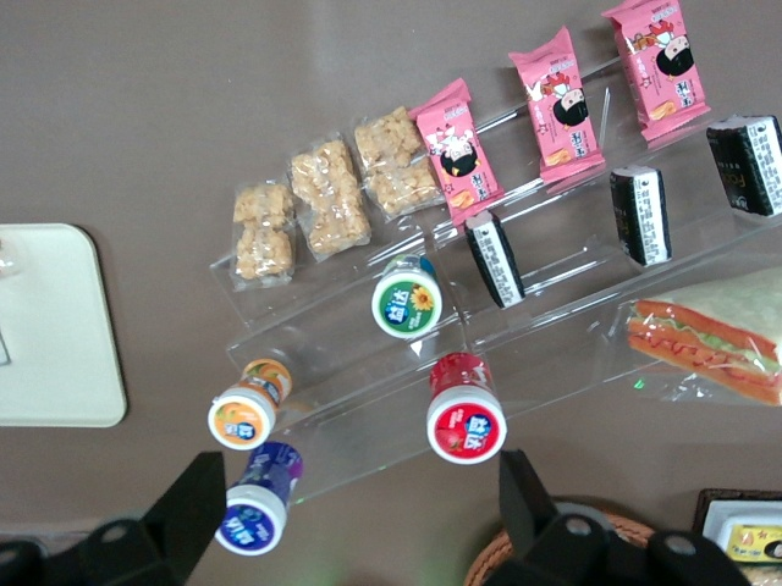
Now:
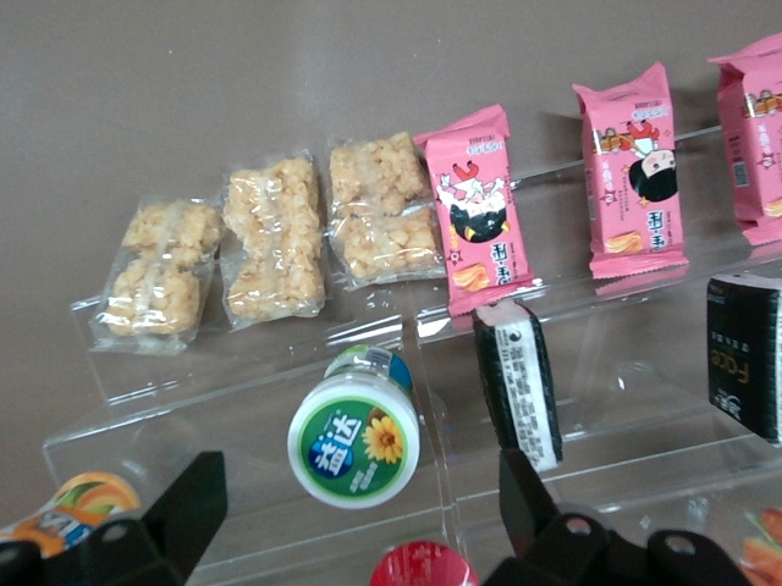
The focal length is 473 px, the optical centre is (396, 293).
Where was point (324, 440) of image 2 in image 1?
[391, 305]
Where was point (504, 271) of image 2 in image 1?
[482, 191]
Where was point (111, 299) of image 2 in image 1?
[239, 257]
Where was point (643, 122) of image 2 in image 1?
[557, 73]
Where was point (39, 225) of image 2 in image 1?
[171, 219]
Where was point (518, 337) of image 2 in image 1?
[487, 232]
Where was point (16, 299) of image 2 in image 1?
[169, 271]
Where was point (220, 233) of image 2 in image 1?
[293, 201]
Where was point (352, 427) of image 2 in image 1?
[404, 296]
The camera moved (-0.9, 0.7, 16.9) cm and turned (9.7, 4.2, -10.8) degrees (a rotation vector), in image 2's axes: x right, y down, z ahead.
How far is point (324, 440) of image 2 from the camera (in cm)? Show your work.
Same point in image 1: (391, 305)
Lens distortion: small
Without the rotation = (391, 305) rotated by (-9.7, -4.2, 10.8) degrees = (346, 381)
Parallax in y = 381 − 440 = -59 px
Pixels from centre = 381 − 293 = 88 px
Depth = (focal length × move down − pixels from centre × move ahead) ÷ parallax = (473 × 0.7 − 88 × 16.9) ÷ (-59) = (331.1 − 1487.2) ÷ (-59) = -1156.1 ÷ (-59) = 19.6 cm
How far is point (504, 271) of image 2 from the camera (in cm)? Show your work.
Same point in image 1: (482, 191)
Lens distortion: small
Without the rotation = (482, 191) rotated by (-9.7, -4.2, 10.8) degrees = (455, 287)
Parallax in x = 455 − 504 = -49 px
Pixels from centre = 455 − 396 = 59 px
Depth = (focal length × move right − pixels from centre × move ahead) ÷ parallax = (473 × (-0.9) − 59 × 16.9) ÷ (-49) = (-425.7 − 997.1) ÷ (-49) = -1422.8 ÷ (-49) = 29.0 cm
